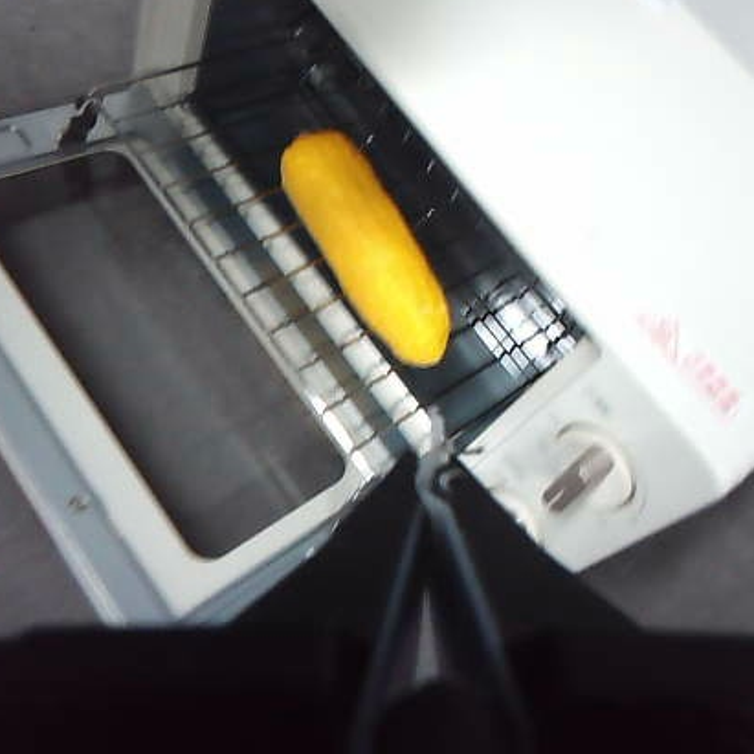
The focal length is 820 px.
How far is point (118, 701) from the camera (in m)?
0.052
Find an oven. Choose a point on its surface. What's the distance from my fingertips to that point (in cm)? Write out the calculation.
Where the fingertips would meet: at (430, 470), depth: about 13.4 cm
Oven: at (666, 276), depth: about 32.7 cm
Forward = object depth - fingertip depth = 32.7 - 13.4 = 19.3 cm
Right of the fingertips: about 9.3 cm
Down from the fingertips: about -4.0 cm
Straight-line distance = sqrt(forward^2 + right^2 + down^2) = sqrt(19.3^2 + 9.3^2 + (-4.0)^2) = 21.8 cm
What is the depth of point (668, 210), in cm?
34.8
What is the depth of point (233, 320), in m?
0.478
